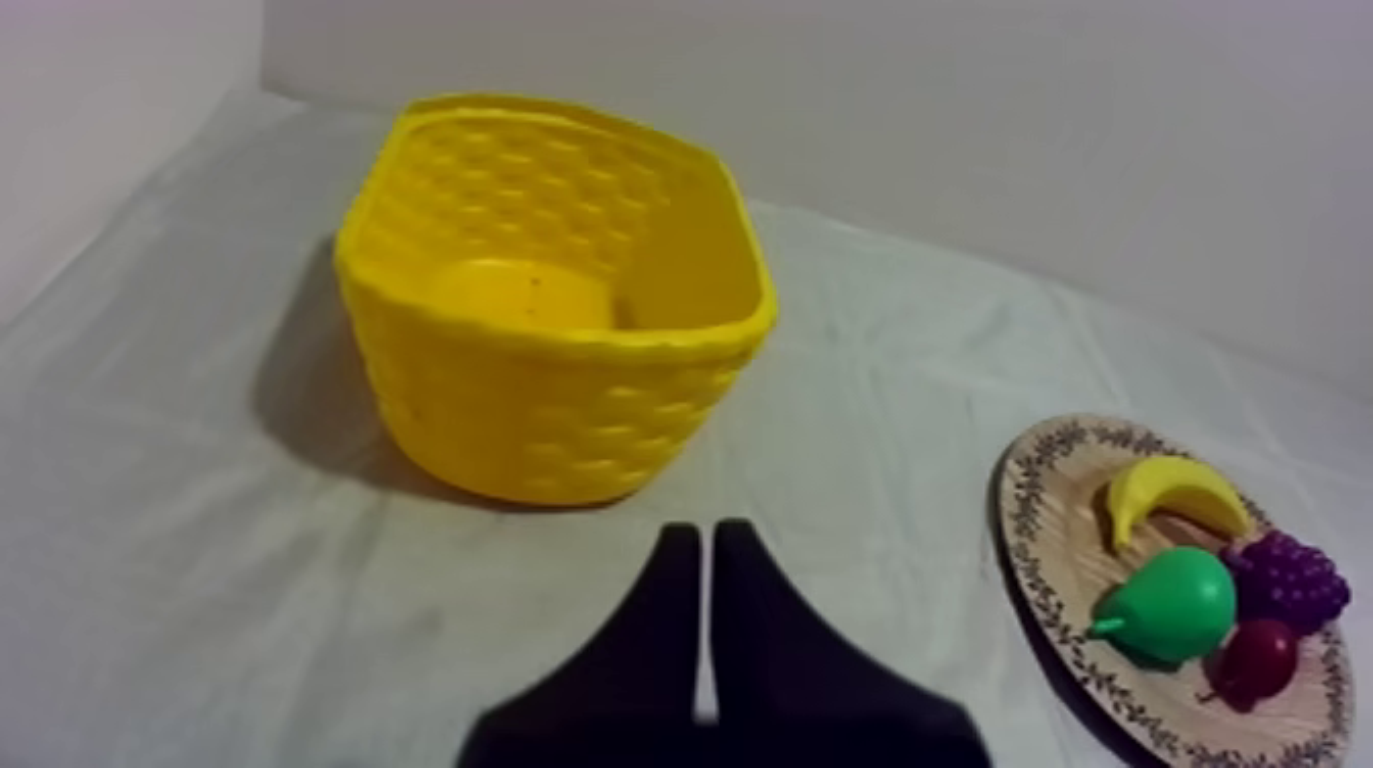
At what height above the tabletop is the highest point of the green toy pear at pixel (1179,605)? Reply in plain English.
It reaches 6.0 cm.
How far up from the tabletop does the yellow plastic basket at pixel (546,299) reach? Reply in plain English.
It's 11.4 cm tall.
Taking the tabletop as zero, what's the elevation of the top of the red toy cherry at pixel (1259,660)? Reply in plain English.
It reaches 5.0 cm.
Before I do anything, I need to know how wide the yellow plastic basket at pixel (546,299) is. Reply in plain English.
17.8 cm, roughly.
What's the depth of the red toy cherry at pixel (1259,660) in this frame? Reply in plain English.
About 35.4 cm from the camera.
